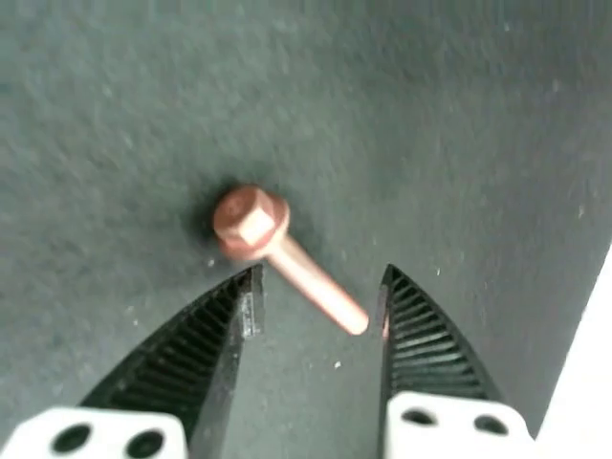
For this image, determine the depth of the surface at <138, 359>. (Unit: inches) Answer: 4 in
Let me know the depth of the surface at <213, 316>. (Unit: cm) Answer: 11 cm
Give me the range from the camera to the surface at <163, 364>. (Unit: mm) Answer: 91 mm
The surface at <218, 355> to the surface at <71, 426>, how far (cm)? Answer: 3 cm
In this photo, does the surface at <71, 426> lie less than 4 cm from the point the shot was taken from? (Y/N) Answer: N
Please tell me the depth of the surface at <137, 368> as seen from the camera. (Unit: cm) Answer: 9 cm
